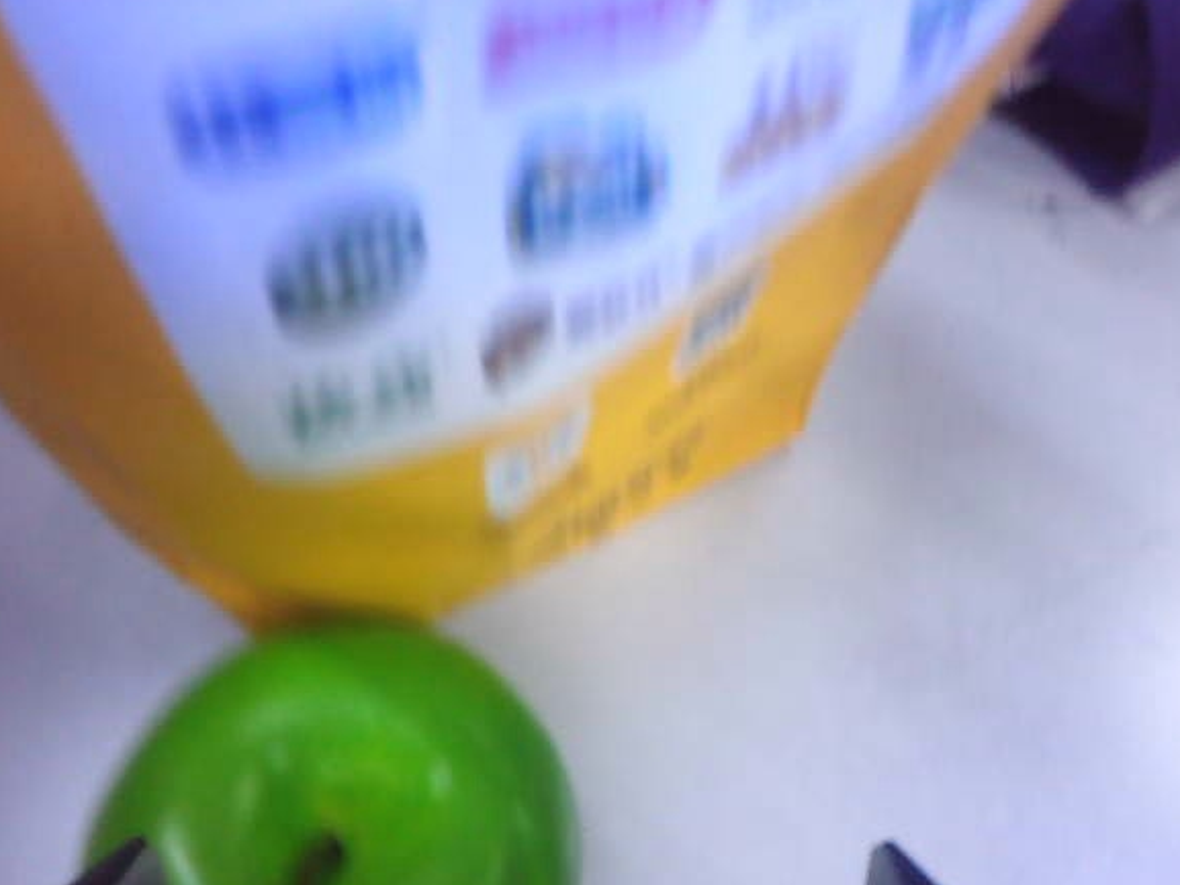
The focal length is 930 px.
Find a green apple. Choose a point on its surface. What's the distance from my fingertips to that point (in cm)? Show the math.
Where the fingertips would meet: pixel (509, 854), depth ≈ 9.5 cm
Green apple: pixel (348, 802), depth ≈ 14.2 cm
Ahead = object depth - fingertip depth = 14.2 - 9.5 = 4.7 cm
Right of the fingertips ≈ -2.9 cm
Down from the fingertips ≈ 1.1 cm
Distance = sqrt(ahead^2 + right^2 + down^2) = sqrt(4.7^2 + (-2.9)^2 + 1.1^2) = 5.6 cm
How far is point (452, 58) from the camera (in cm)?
7.3
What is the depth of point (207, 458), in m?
0.110
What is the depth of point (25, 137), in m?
0.066
